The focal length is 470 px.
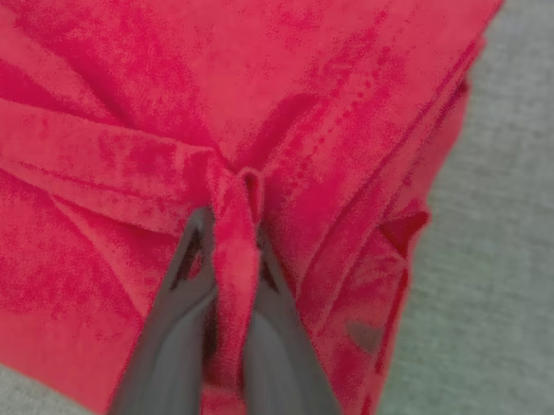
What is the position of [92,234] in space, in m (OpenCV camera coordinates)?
(-0.045, 0.007, 0.109)

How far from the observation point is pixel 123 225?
0.354ft

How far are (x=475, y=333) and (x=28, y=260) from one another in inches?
4.28

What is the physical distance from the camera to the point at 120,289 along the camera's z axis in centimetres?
11.1

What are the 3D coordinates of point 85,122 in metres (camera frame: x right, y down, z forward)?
(-0.045, -0.020, 0.104)

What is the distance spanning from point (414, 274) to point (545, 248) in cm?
2.9

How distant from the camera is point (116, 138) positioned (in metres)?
0.10

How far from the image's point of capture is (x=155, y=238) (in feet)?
0.35

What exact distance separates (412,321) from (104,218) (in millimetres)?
76

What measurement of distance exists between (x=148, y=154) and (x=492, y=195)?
79 mm

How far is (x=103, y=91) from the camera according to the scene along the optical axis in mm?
107

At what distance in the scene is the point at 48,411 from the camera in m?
0.12

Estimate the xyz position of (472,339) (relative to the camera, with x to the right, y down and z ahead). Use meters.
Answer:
(0.043, 0.029, 0.110)

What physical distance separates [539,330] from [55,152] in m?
0.12

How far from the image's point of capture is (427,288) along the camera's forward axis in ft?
0.36

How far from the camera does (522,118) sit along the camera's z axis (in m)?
0.11

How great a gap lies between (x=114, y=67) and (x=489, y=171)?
9.1cm

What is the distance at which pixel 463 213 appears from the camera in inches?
4.39
